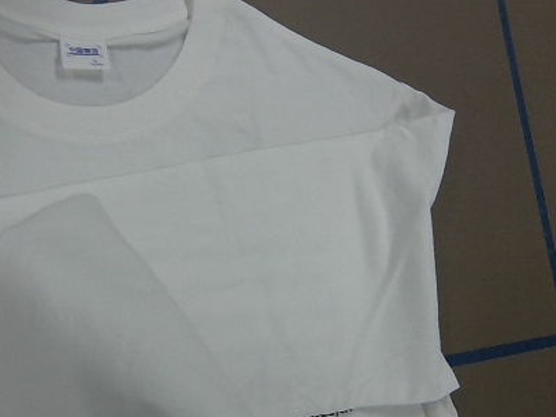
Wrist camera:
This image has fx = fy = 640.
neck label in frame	yes
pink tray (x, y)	not visible
